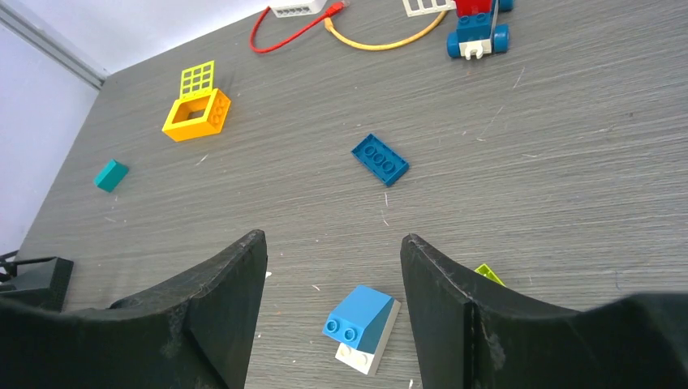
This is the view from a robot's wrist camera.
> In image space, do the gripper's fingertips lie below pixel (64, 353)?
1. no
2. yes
1.
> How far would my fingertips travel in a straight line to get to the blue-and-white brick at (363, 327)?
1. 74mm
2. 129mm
2.
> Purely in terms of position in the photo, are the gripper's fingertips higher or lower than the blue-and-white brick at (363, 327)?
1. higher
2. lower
1.
